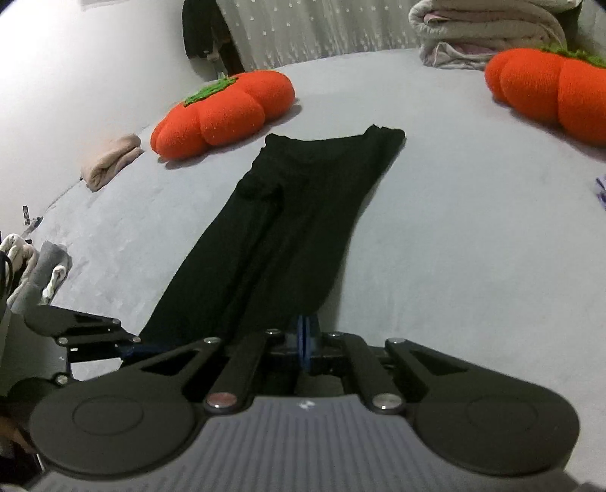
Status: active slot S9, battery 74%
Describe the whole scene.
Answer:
A black piece of fabric lies on a bed with a pale grey sheet, with two orange pumpkin-like cushions farther back. Folded bedding sits at the far end near a patterned curtain, and a smaller beige folded cloth is on the left. Dark gripper parts fill the bottom of the view.
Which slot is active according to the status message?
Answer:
Slot S9
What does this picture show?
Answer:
It shows a robot gripper in front of a bed with a black piece of clothing or cloth laid out on it and plush orange cushions nearby.
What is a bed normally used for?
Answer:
A bed is used for sleeping or resting.
Find the depth of the rolled beige towel at (112, 161).
Answer:
Around 700 mm.
